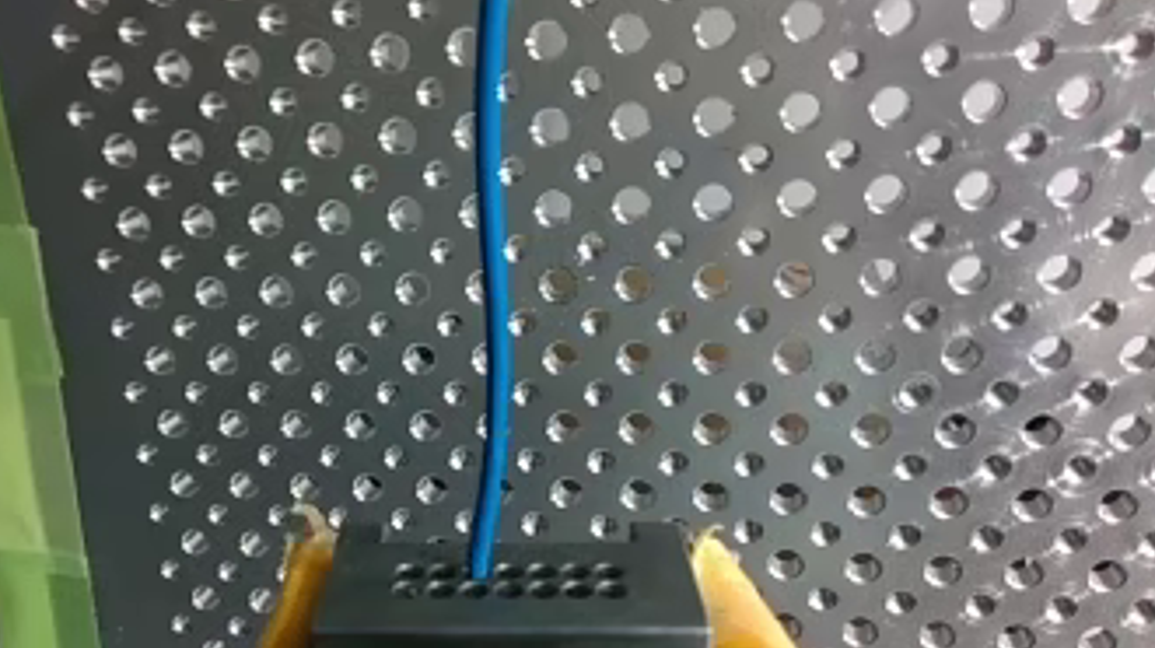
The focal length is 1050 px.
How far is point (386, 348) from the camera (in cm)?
29.5
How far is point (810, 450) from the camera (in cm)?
27.9
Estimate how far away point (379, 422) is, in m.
0.304
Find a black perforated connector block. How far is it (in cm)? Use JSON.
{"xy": [582, 618], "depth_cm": 10.2}
